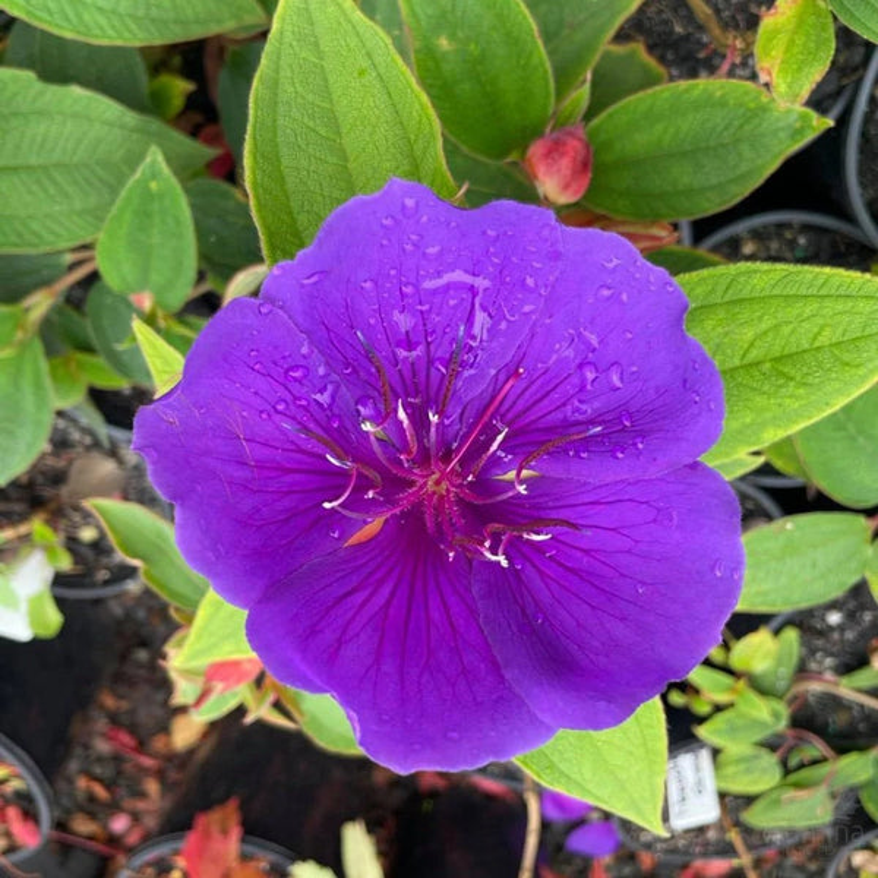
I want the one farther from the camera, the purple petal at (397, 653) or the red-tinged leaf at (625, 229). I'd go with the red-tinged leaf.
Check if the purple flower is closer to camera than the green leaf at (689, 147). yes
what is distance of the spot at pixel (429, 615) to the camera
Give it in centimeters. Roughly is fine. Looks like 26 cm.
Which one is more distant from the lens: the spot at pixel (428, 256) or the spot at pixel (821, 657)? I think the spot at pixel (821, 657).
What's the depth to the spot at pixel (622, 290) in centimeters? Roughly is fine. Around 24 cm.
